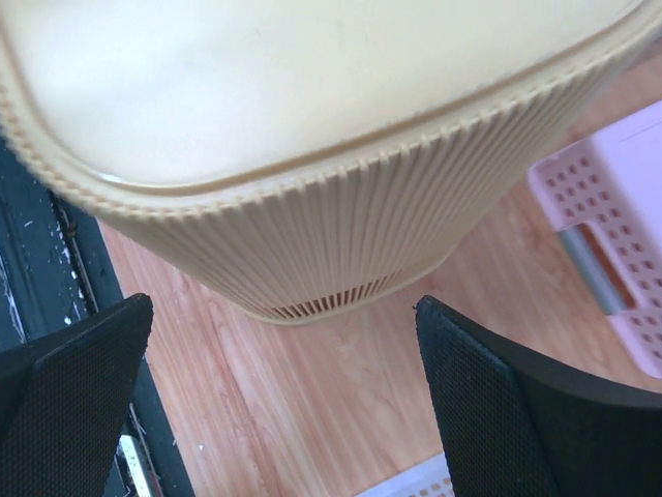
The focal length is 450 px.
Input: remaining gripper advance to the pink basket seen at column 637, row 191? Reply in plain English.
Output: Counting only the direction the gripper points, the pink basket seen at column 637, row 191 is ahead of the jaw tips by 6 inches.
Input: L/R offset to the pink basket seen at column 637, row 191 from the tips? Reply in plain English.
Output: The lateral move that lines the hand up with the pink basket seen at column 637, row 191 is 10 inches to the right.
